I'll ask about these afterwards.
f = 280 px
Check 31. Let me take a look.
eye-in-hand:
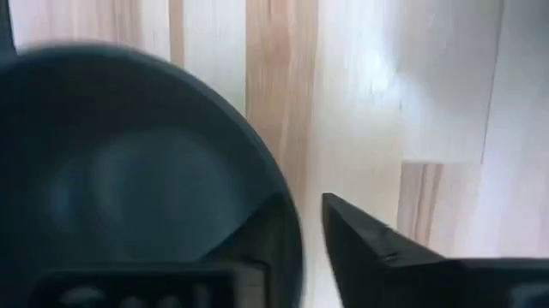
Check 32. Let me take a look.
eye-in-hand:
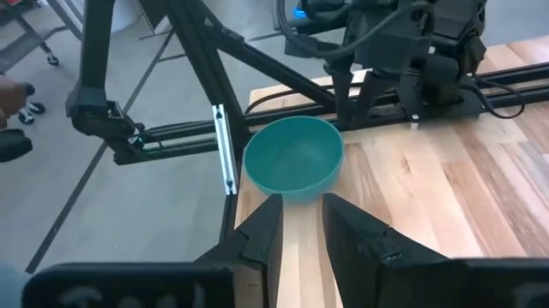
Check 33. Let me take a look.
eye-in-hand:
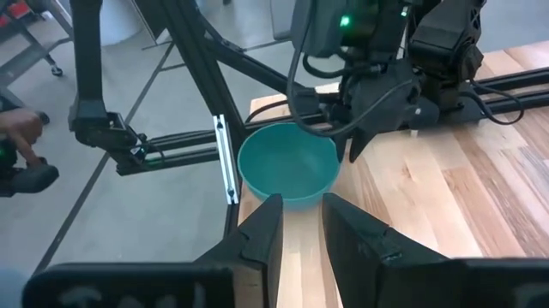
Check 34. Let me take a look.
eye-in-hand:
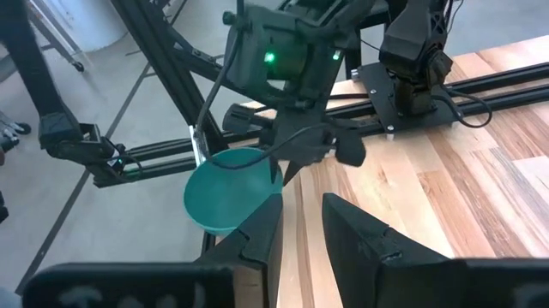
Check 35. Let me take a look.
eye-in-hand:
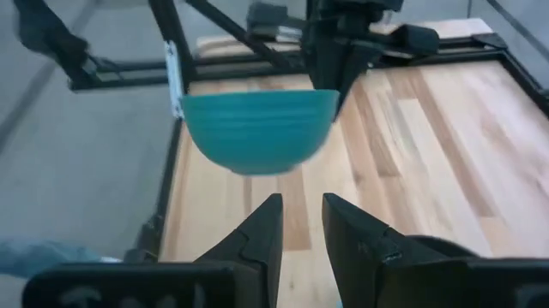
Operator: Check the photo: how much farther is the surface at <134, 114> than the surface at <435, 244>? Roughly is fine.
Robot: Approx. 146 centimetres.
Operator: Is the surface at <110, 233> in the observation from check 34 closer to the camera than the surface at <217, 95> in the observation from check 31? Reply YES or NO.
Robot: NO.
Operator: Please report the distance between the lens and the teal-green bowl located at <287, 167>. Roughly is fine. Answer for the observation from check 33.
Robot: Approx. 46 centimetres.
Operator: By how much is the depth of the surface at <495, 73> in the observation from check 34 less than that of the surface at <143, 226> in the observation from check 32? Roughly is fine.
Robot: 99 centimetres.
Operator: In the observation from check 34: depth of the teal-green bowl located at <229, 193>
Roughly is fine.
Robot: Approx. 44 centimetres.
